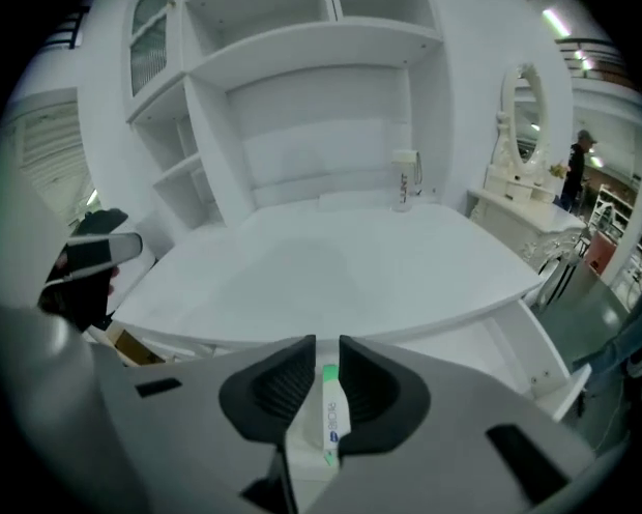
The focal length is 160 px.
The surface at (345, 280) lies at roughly 9.0 inches from the camera.
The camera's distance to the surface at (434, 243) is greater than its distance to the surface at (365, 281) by 1.9 inches.
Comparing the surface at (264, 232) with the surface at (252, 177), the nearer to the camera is the surface at (264, 232).
